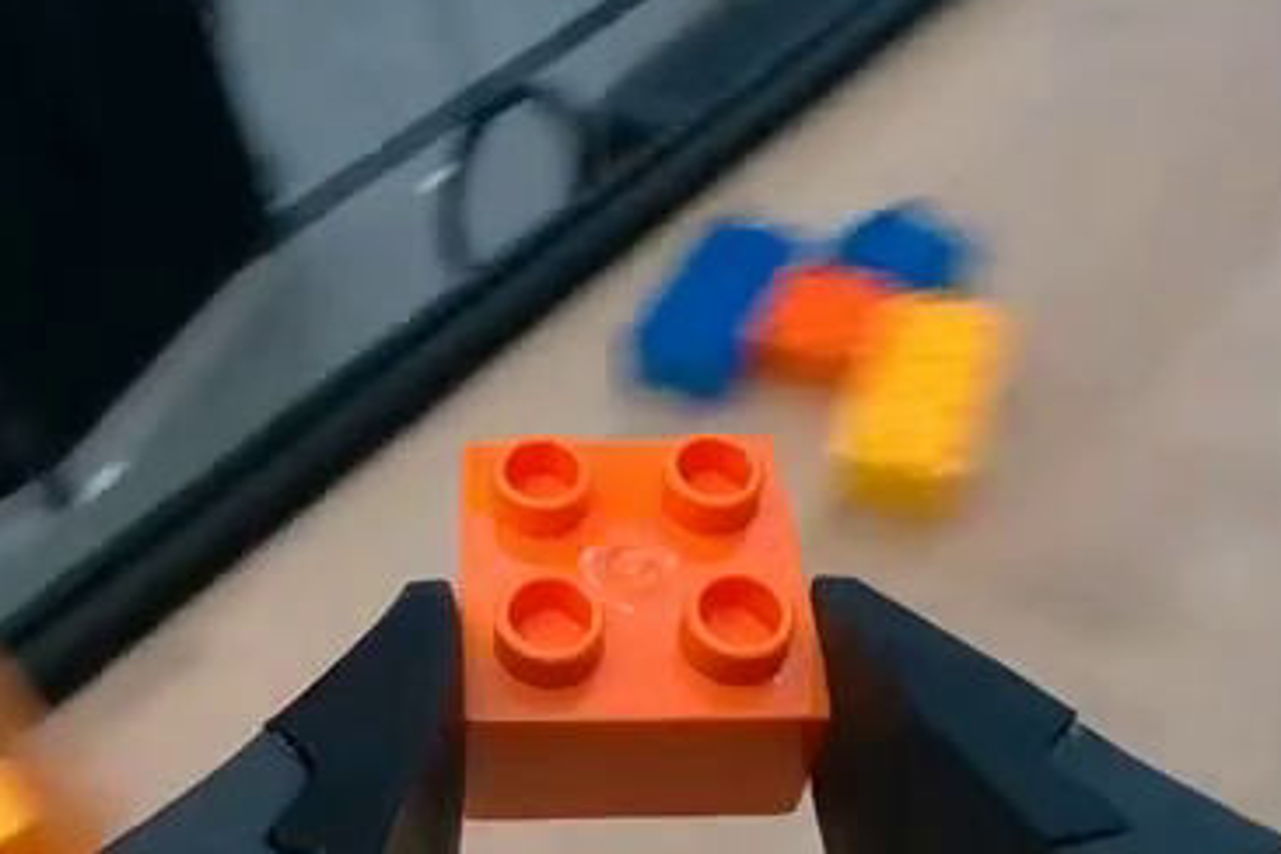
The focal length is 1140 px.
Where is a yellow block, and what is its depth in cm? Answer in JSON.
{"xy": [925, 379], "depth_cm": 30.9}
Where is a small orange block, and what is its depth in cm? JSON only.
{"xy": [817, 320], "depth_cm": 33.0}
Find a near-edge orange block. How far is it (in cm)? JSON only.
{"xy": [645, 680], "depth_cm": 9.6}
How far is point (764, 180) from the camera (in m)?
0.403
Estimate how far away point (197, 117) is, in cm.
148.6
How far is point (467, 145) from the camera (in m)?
1.392
